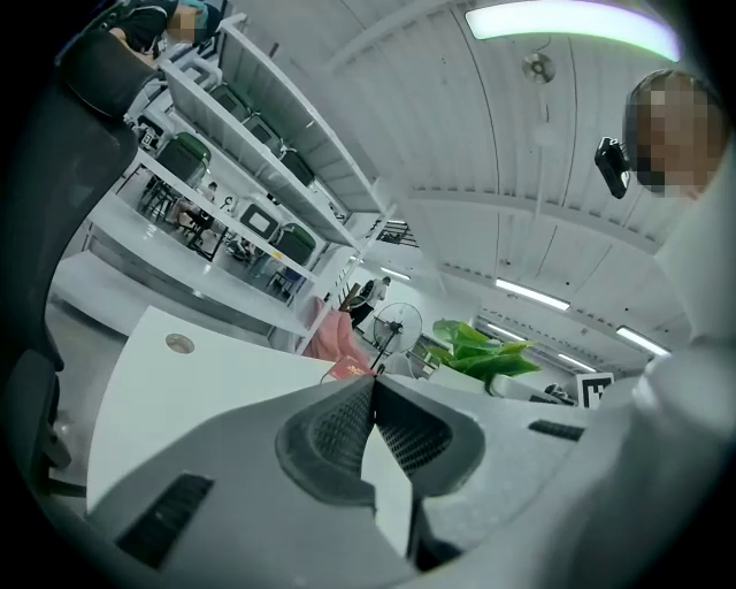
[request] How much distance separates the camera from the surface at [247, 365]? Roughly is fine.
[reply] 0.3 m.
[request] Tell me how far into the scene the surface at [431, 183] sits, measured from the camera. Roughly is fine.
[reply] 2.0 m.
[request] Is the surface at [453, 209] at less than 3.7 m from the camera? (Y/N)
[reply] Y.
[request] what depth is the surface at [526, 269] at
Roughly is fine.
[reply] 2.2 m.
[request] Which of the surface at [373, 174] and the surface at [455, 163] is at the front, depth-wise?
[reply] The surface at [455, 163].
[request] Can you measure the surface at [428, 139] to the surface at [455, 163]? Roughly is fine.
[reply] 0.4 m.
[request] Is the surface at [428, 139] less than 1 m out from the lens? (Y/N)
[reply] N.
